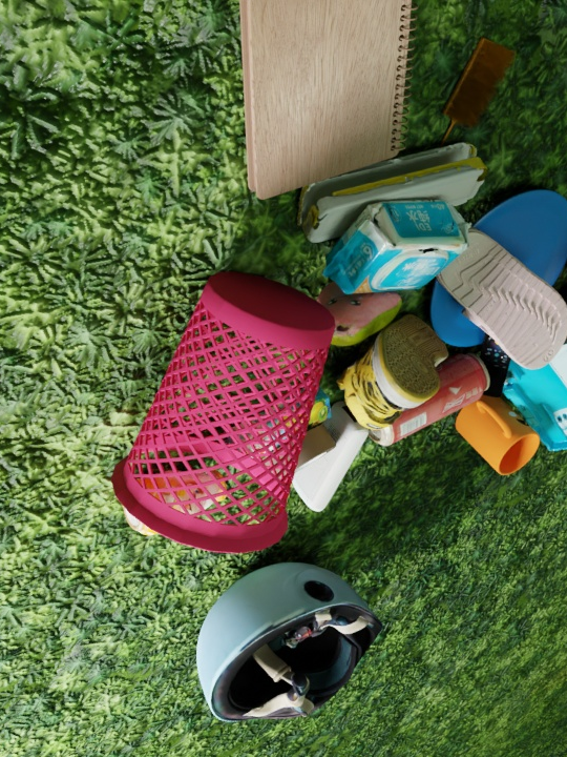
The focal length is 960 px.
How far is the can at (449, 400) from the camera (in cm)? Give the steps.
Edge pixels: (384, 446), (479, 358)
Physical span across the view ≈ 16.5 cm
Span in pixels = √((479 − 384)² + (446 − 358)²) = 129 px
Distance = focal length × physical span / span in pixels = 960 × 16.5 / 129 = 122.8 cm
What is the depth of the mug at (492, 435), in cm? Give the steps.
Edge pixels: (468, 404), (526, 463)
Physical span across the view ≈ 11.6 cm
Span in pixels = √((526 − 468)² + (463 − 404)²) = 83 px
Distance = focal length × physical span / span in pixels = 960 × 11.6 / 83 = 134.2 cm
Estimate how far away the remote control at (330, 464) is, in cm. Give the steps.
Edge pixels: (350, 414), (300, 499)
Physical span across the view ≈ 12.0 cm
Span in pixels = √((350 − 300)² + (499 − 414)²) = 99 px
Distance = focal length × physical span / span in pixels = 960 × 12.0 / 99 = 116.4 cm
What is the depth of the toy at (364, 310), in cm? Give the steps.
Edge pixels: (316, 300), (401, 299)
Physical span across the view ≈ 8.8 cm
Span in pixels = √((401 − 316)² + (300 − 299)²) = 85 px
Distance = focal length × physical span / span in pixels = 960 × 8.8 / 85 = 99.4 cm
